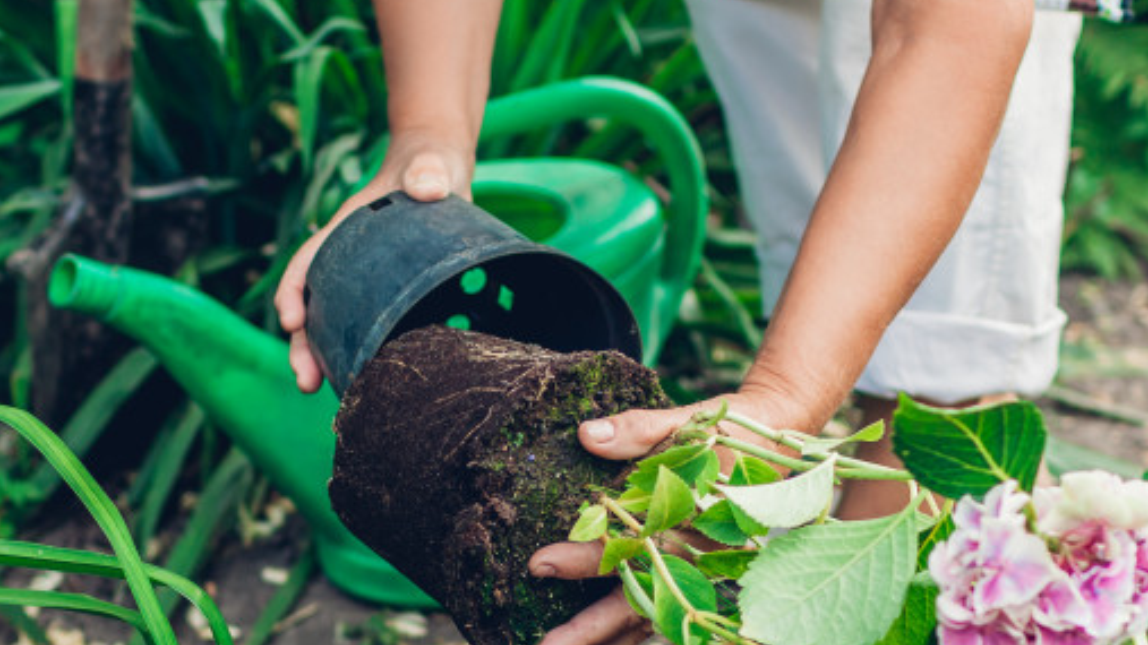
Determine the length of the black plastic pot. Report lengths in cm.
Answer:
about 16.0 centimetres
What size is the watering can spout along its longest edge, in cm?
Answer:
about 28.9 centimetres
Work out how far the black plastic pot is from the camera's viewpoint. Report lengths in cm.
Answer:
about 101.6 centimetres
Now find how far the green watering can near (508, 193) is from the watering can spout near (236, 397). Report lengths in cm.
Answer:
about 21.8 centimetres
